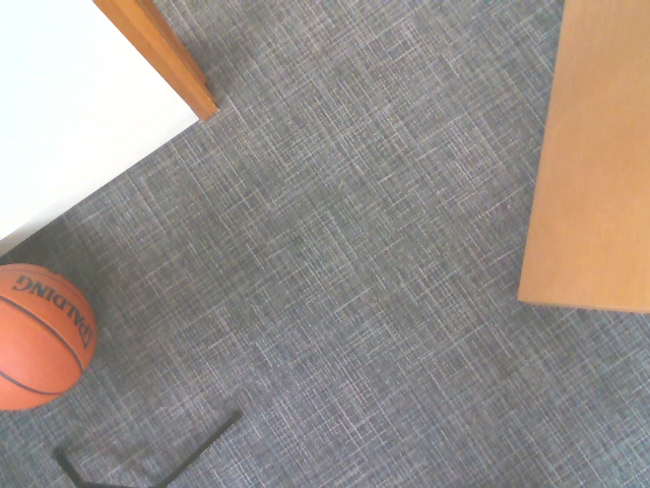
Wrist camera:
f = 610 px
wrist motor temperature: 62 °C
Give me the range from the camera to the surface at 503,178. (in cm) No need to be exact. Answer in JSON.
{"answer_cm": 110}
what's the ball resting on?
The ball is on the grey floor.
Tell me how far into the scene the floor at 336,255 sits, measured from the camera. (in cm) No need to be exact. Answer in JSON.
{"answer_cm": 110}
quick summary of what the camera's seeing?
A grey woven-look floor with an orange Spalding basketball at the left, a white panel with a wooden edge at the top left, a light wood panel at the right and a thin dark angular object at the bottom left.
From this vantage point, how far off is the surface at 266,292 (cm)? No need to be exact. Answer in JSON.
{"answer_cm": 110}
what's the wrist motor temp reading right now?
The wrist motor temperature is 62 °C.
What's the as-the-crow-flies distance from the floor at 336,255 to the surface at 266,292 (cm)? No need to be exact. Answer in JSON.
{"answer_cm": 14}
